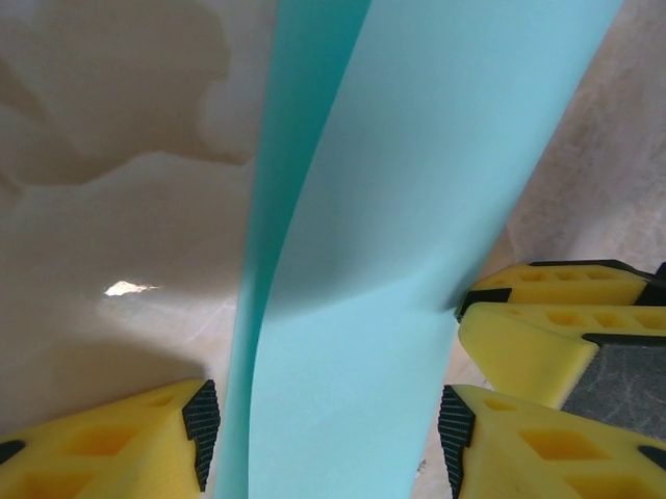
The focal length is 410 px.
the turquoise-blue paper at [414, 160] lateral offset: right: 2 centimetres
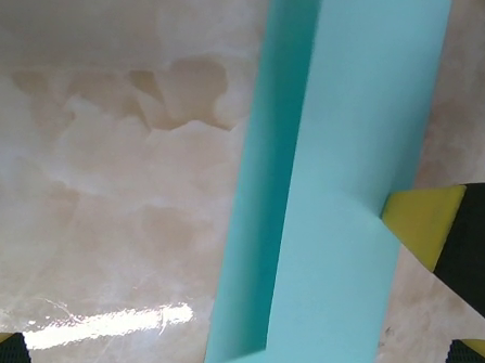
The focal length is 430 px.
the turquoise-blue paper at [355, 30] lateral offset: right: 5 centimetres
